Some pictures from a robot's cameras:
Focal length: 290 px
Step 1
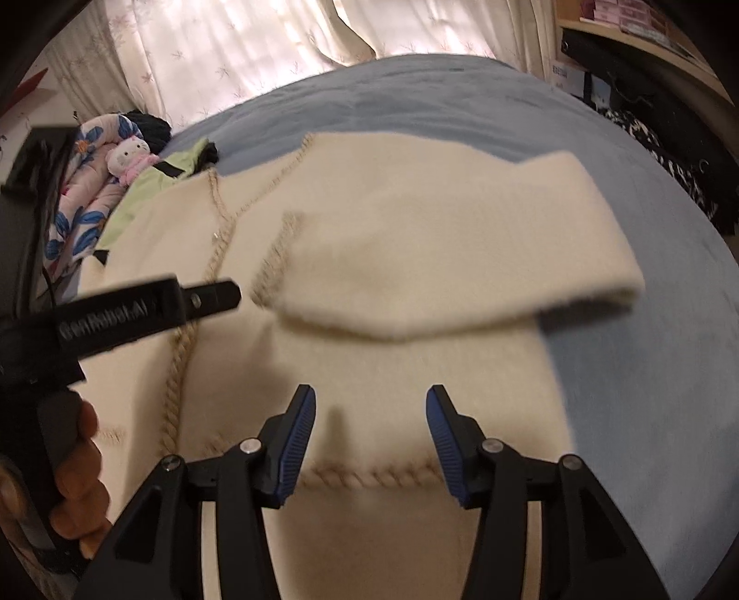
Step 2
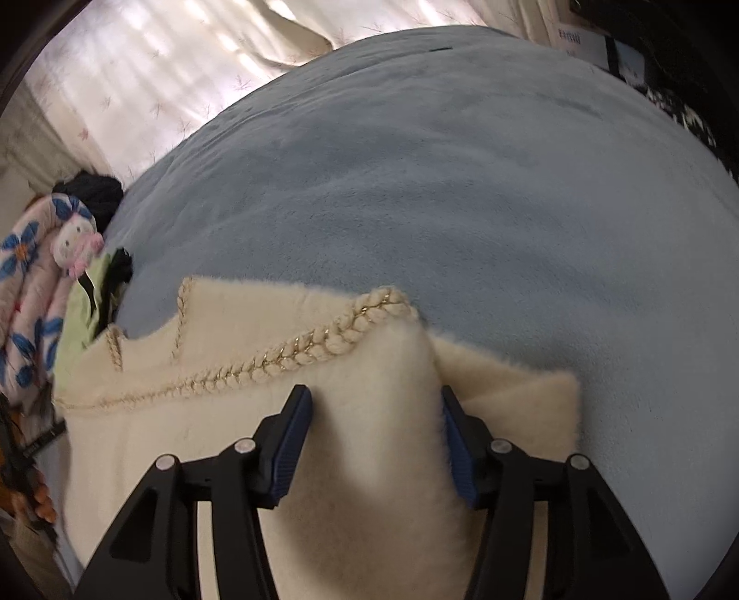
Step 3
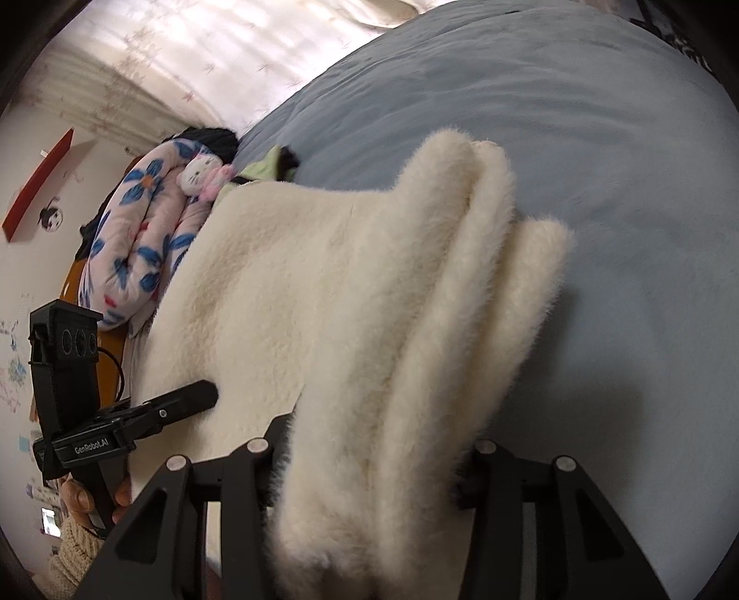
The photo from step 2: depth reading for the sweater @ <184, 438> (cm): 14.4
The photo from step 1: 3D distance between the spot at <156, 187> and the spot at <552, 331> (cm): 67.3
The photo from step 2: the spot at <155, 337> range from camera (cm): 21.3
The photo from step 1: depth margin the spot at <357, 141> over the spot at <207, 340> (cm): 12.8
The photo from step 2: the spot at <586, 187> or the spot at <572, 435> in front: spot at <572, 435>
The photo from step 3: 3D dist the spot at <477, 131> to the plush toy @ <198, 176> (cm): 91.5
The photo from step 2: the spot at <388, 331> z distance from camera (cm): 12.2
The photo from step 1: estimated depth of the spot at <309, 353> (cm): 17.2
